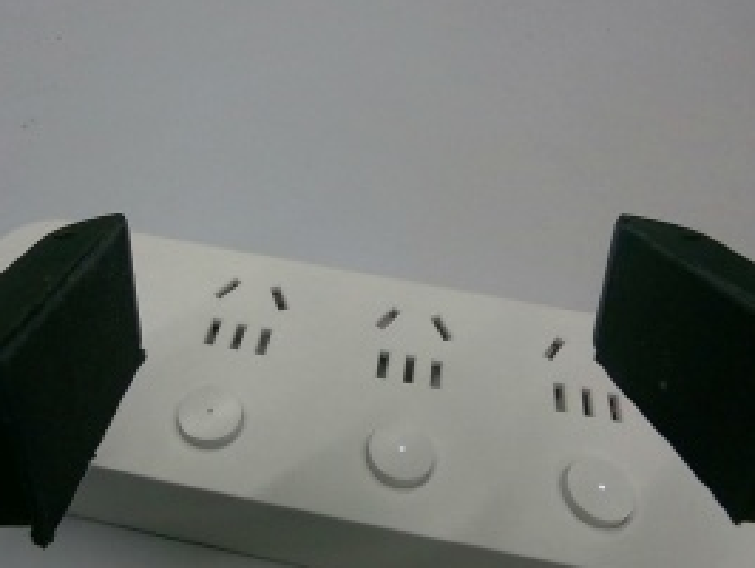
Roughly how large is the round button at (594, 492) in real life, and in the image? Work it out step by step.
Actual size ~ 1.5 cm
Edges: (563, 492), (631, 492)
Size in pixels = 631 - 563 = 68 px
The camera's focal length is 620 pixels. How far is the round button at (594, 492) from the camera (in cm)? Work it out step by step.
Distance = focal length * actual size / size in pixels = 620 * 1.5 / 68 = 13.7 cm
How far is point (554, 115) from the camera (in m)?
0.285
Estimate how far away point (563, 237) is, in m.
0.229
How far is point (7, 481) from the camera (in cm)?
7.2
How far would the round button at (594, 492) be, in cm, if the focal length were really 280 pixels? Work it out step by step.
Distance = focal length * actual size / size in pixels = 280 * 1.5 / 68 = 6.2 cm
